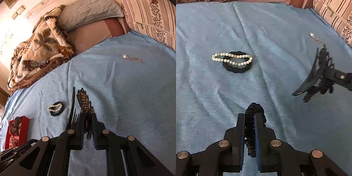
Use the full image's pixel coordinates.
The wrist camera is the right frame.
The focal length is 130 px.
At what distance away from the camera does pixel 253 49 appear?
28.5cm

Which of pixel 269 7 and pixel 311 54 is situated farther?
pixel 269 7

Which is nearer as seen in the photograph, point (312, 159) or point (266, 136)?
point (312, 159)

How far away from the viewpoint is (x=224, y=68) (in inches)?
9.20

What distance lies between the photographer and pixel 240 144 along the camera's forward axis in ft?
0.265

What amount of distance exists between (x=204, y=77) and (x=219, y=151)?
0.166 meters

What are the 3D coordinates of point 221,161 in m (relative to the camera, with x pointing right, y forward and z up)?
(-0.024, 0.068, -0.044)

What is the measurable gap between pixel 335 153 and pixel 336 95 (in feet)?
0.460

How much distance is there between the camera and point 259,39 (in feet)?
1.021

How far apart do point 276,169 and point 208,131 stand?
0.419ft

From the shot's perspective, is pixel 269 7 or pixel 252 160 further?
pixel 269 7

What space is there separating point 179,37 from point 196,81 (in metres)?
0.133

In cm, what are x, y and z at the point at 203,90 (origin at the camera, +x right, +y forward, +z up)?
(-9.6, 19.7, -0.5)

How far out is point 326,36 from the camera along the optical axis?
0.467m

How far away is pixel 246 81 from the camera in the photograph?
0.767ft

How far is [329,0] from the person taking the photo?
0.467 m

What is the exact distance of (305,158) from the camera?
72 millimetres
